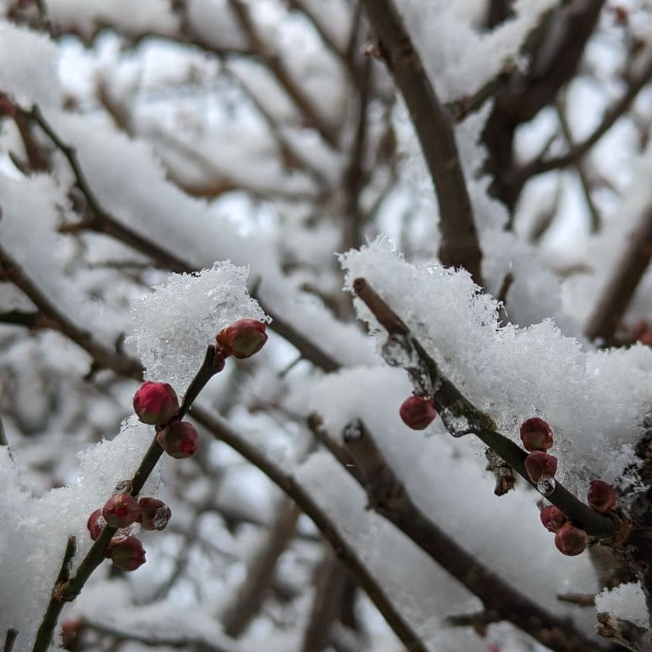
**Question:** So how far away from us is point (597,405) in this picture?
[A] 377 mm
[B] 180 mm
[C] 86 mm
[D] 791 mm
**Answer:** [B]

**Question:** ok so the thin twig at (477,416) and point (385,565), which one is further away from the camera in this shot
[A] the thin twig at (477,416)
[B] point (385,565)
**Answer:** [B]

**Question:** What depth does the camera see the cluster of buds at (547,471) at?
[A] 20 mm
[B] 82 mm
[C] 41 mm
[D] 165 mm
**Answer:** [D]

